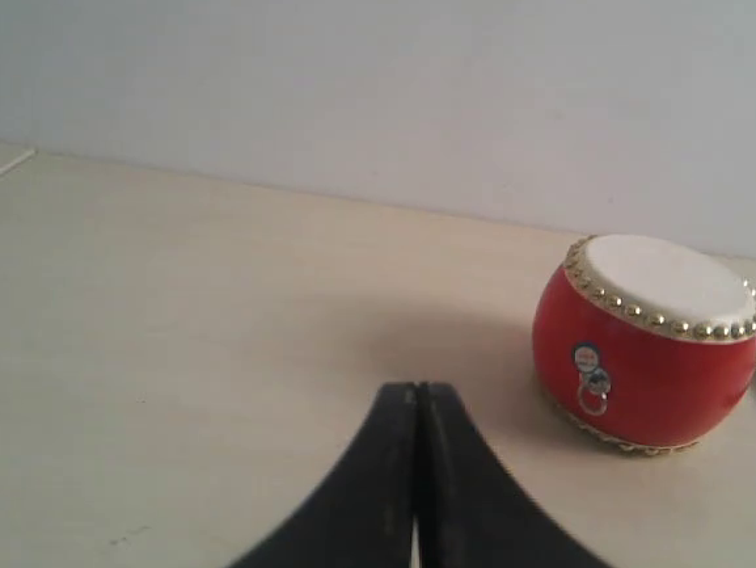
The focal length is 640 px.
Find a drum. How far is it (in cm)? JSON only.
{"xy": [647, 327], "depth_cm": 36.8}
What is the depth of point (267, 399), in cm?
40.7
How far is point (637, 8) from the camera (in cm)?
58.5
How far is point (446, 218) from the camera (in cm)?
68.7
